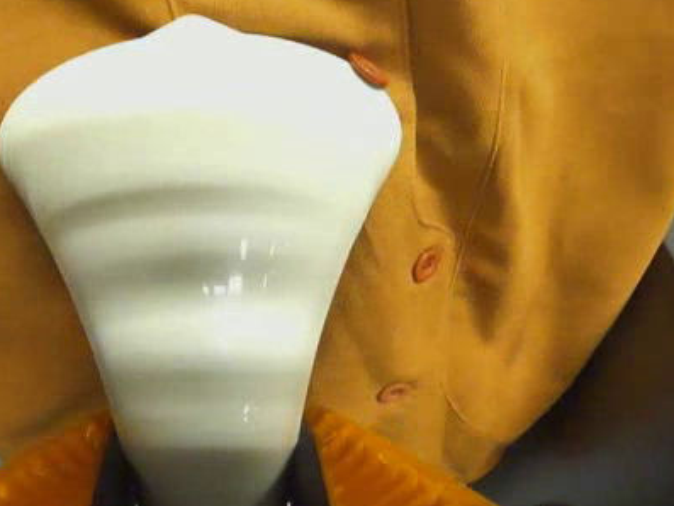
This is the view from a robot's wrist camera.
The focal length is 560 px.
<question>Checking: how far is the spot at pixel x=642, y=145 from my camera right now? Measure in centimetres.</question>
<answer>18.8cm.</answer>
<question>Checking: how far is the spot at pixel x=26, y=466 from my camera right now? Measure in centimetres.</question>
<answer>10.2cm.</answer>
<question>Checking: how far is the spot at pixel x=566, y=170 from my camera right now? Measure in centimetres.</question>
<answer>19.7cm.</answer>
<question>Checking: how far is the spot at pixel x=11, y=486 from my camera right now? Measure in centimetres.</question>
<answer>9.1cm.</answer>
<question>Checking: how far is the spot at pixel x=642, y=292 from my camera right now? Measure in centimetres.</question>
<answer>25.3cm.</answer>
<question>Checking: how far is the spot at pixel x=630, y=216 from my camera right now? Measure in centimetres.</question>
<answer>20.6cm.</answer>
